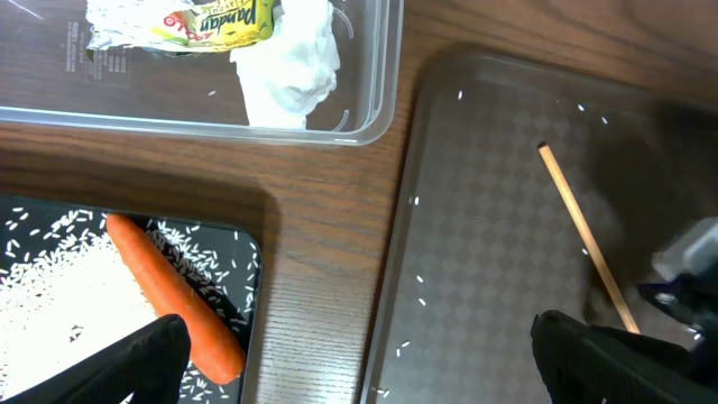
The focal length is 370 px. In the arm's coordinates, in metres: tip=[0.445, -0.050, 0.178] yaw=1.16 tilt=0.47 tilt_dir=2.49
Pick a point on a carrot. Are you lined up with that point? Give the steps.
Carrot: at (218, 355)
Where the gripper would land: (331, 246)
Gap right in the image ~ -0.077 m
Gap up in the image ~ -0.071 m
Image right, in the arm's axes = (cos(yaw), sin(yaw)) = (cos(1.16), sin(1.16)) = (0.399, 0.917)
Image up, in the arm's axes = (-sin(yaw), cos(yaw)) = (-0.917, 0.399)
Move = gap right * image right + gap up * image up = -0.077 * (0.399, 0.917) + (-0.071) * (-0.917, 0.399) = (0.034, -0.099) m
Goal = tip + move = (0.445, -0.050) + (0.034, -0.099) = (0.479, -0.149) m
Length of the move = sqrt(0.034**2 + (-0.099)**2) = 0.105 m
Lined up (within 0.02 m)? 0.105 >= 0.02, so no
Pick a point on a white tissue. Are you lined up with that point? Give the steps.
White tissue: at (287, 66)
Where the gripper would land: (331, 246)
Gap right in the image ~ -0.031 m
Gap up in the image ~ 0.125 m
Image right, in the arm's axes = (cos(yaw), sin(yaw)) = (cos(1.16), sin(1.16)) = (0.399, 0.917)
Image up, in the arm's axes = (-sin(yaw), cos(yaw)) = (-0.917, 0.399)
Move = gap right * image right + gap up * image up = -0.031 * (0.399, 0.917) + 0.125 * (-0.917, 0.399) = (-0.127, 0.021) m
Goal = tip + move = (0.445, -0.050) + (-0.127, 0.021) = (0.318, -0.029) m
Length of the move = sqrt((-0.127)**2 + 0.021**2) = 0.129 m
Lined up (within 0.02 m)? 0.129 >= 0.02, so no
